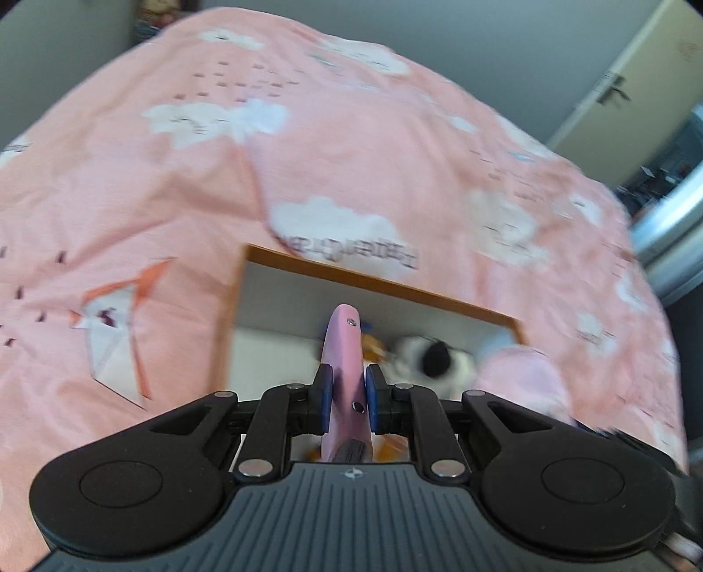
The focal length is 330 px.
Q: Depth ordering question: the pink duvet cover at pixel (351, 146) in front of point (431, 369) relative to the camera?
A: no
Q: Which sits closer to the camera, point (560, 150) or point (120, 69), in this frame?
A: point (120, 69)
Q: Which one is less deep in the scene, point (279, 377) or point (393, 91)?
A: point (279, 377)
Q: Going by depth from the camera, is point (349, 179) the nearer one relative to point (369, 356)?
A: no
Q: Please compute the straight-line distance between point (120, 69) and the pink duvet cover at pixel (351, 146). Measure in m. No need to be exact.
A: 0.49 meters
